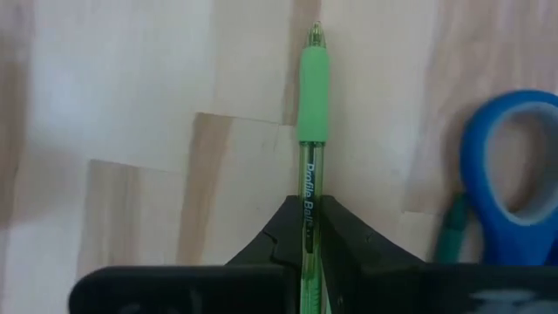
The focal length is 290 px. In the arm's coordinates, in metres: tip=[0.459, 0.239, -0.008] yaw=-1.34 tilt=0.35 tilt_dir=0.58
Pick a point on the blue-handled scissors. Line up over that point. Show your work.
Blue-handled scissors: pixel (520, 232)
Going straight down, the gripper lands at: (307, 206)
Offset right in the image ~ 0.072 m
Offset up in the image ~ -0.006 m
Image right, in the arm's axes = (cos(yaw), sin(yaw)) = (cos(-1.34), sin(-1.34)) = (0.229, -0.973)
Image up, in the arm's axes = (-sin(yaw), cos(yaw)) = (0.973, 0.229)
Move = offset right * image right + offset up * image up = 0.072 * (0.229, -0.973) + (-0.006) * (0.973, 0.229) = (0.011, -0.071) m
Target = tip + move = (0.459, 0.239) + (0.011, -0.071) = (0.470, 0.168) m
Length of the move = sqrt(0.011**2 + (-0.071)**2) = 0.072 m
Lined up before moving (within 0.02 m)? 0.072 >= 0.02, so no
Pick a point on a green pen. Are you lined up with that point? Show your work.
Green pen: pixel (315, 60)
Going straight down, the gripper lands at: (307, 206)
Offset right in the image ~ 0.003 m
Offset up in the image ~ 0.053 m
Image right, in the arm's axes = (cos(yaw), sin(yaw)) = (cos(-1.34), sin(-1.34)) = (0.229, -0.973)
Image up, in the arm's axes = (-sin(yaw), cos(yaw)) = (0.973, 0.229)
Move = offset right * image right + offset up * image up = 0.003 * (0.229, -0.973) + 0.053 * (0.973, 0.229) = (0.052, 0.009) m
Target = tip + move = (0.459, 0.239) + (0.052, 0.009) = (0.511, 0.248) m
Length of the move = sqrt(0.052**2 + 0.009**2) = 0.053 m
Lined up (within 0.02 m)? 0.053 >= 0.02, so no
